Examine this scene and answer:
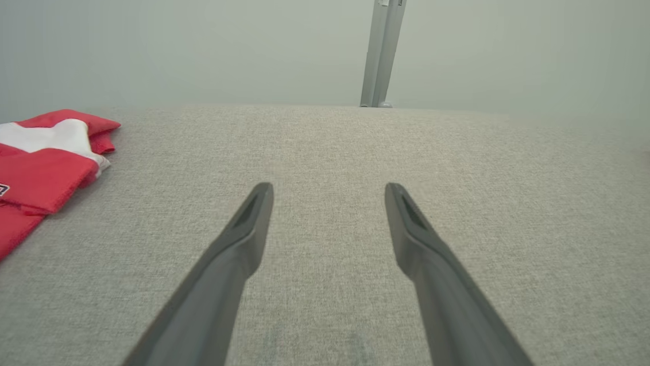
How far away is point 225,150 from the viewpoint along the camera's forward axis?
0.899 ft

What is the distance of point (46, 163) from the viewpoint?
202 mm

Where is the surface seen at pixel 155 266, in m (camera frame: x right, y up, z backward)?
(-0.105, -0.052, -0.172)

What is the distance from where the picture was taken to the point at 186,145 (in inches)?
10.96

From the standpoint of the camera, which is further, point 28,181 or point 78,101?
point 78,101

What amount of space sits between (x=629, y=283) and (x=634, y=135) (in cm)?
35.9

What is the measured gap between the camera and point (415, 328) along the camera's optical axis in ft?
0.52

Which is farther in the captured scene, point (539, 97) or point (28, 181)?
point (539, 97)

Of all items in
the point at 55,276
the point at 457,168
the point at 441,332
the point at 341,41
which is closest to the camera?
the point at 441,332

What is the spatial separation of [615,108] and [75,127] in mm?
1170

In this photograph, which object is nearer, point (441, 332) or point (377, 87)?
point (441, 332)

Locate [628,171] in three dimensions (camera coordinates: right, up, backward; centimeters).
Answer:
(35.4, 1.3, -31.4)

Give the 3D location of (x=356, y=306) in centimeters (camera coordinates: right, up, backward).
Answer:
(1.9, -7.2, -16.4)

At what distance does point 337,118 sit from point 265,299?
0.805 ft

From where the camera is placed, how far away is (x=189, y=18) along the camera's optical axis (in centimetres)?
53.4

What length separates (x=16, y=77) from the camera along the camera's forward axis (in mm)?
547

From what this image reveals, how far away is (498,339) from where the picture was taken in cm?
5.8

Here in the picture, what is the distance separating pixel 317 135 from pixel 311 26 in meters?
0.38

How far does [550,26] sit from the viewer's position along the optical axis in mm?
618

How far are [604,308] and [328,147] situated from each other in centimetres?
24.3

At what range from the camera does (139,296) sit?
15.8 centimetres

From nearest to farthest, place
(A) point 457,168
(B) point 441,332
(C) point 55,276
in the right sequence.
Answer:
(B) point 441,332
(C) point 55,276
(A) point 457,168

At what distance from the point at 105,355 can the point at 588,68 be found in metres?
1.02
